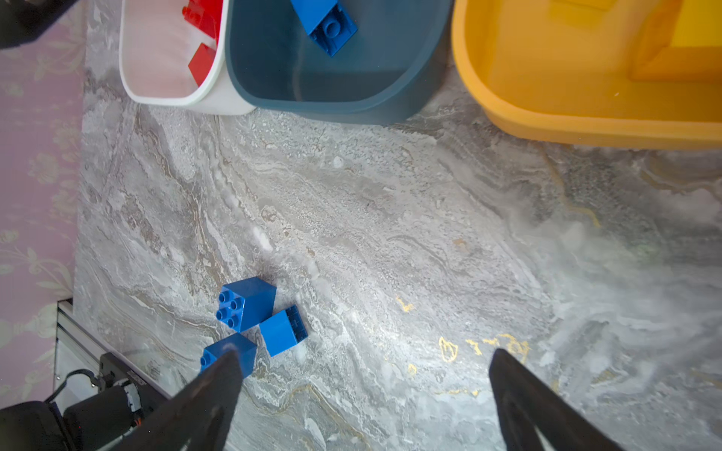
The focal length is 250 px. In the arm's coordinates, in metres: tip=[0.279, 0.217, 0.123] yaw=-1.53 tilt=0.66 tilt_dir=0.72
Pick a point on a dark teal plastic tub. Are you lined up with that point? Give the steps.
Dark teal plastic tub: at (377, 82)
Going straight down, the gripper lands at: (424, 294)
Offset right in the image ≈ -0.035 m
Offset up in the image ≈ 0.159 m
Image right, in the arm's axes = (cos(yaw), sin(yaw)) = (cos(-1.53), sin(-1.53)) = (0.041, -0.999)
Image up, in the arm's axes = (-sin(yaw), cos(yaw)) = (0.999, 0.041)
Move = offset right × image right + offset up × image up = -0.035 × (0.041, -0.999) + 0.159 × (0.999, 0.041) = (0.157, 0.041) m
Goal = tip + move = (0.279, 0.217) + (0.157, 0.041) = (0.436, 0.258) m
Length of the move = √(0.157² + 0.041²) = 0.162 m
Lined up (within 0.02 m)? 0.162 ≥ 0.02, so no
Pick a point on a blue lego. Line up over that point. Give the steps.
Blue lego: at (329, 27)
Going straight down, the gripper lands at: (424, 294)
Offset right in the image ≈ -0.069 m
Offset up in the image ≈ 0.200 m
Image right, in the arm's axes = (cos(yaw), sin(yaw)) = (cos(-1.53), sin(-1.53)) = (0.041, -0.999)
Image up, in the arm's axes = (-sin(yaw), cos(yaw)) = (0.999, 0.041)
Move = offset right × image right + offset up × image up = -0.069 × (0.041, -0.999) + 0.200 × (0.999, 0.041) = (0.197, 0.077) m
Goal = tip + move = (0.279, 0.217) + (0.197, 0.077) = (0.476, 0.294) m
Length of the move = √(0.197² + 0.077²) = 0.212 m
Lined up already (within 0.02 m)? 0.212 ≥ 0.02, so no
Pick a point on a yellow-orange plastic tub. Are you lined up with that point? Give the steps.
Yellow-orange plastic tub: at (545, 55)
Going straight down, the gripper lands at: (424, 294)
Offset right in the image ≈ 0.077 m
Offset up in the image ≈ 0.149 m
Image right, in the arm's axes = (cos(yaw), sin(yaw)) = (cos(-1.53), sin(-1.53)) = (0.041, -0.999)
Image up, in the arm's axes = (-sin(yaw), cos(yaw)) = (0.999, 0.041)
Move = offset right × image right + offset up × image up = 0.077 × (0.041, -0.999) + 0.149 × (0.999, 0.041) = (0.152, -0.071) m
Goal = tip + move = (0.279, 0.217) + (0.152, -0.071) = (0.431, 0.146) m
Length of the move = √(0.152² + (-0.071)²) = 0.168 m
Lined up (within 0.02 m)? 0.168 ≥ 0.02, so no
